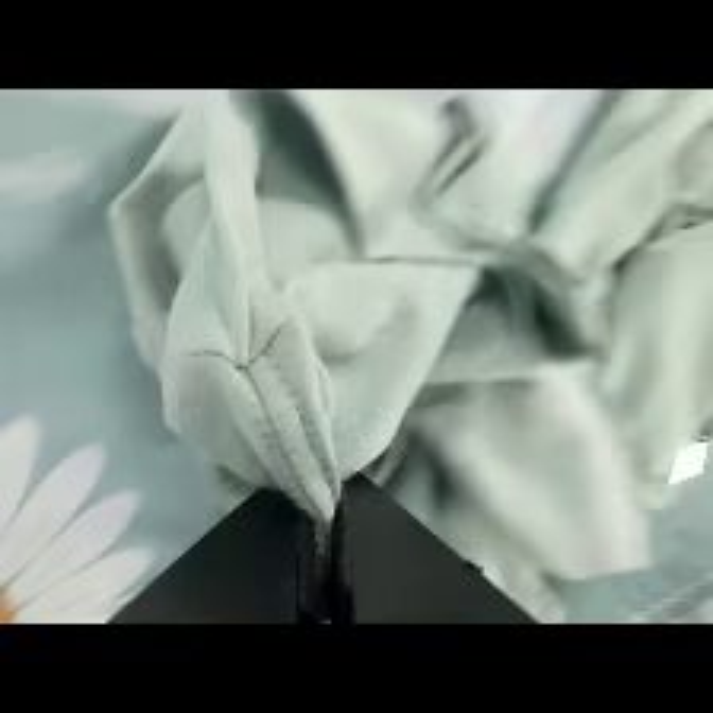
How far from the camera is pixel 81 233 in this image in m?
0.198

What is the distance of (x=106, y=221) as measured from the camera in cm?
20.1

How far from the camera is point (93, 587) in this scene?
0.749ft

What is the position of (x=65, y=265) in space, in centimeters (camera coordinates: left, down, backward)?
(6.9, -2.7, -19.7)

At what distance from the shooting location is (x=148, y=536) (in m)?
0.235

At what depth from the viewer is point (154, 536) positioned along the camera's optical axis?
0.236m

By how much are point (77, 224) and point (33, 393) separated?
4.6 centimetres

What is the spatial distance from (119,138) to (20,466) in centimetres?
9.0

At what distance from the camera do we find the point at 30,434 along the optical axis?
0.668ft

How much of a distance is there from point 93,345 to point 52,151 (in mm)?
52

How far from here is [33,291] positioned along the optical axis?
0.194 metres

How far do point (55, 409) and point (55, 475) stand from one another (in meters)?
0.020

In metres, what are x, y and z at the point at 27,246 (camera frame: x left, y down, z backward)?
(0.076, -0.030, -0.190)

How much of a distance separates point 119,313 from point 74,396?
0.026 metres

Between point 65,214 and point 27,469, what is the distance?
69 millimetres

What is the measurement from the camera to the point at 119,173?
19.9 centimetres

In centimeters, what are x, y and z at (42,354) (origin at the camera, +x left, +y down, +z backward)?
(7.6, -0.4, -20.0)

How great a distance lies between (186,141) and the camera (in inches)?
7.75
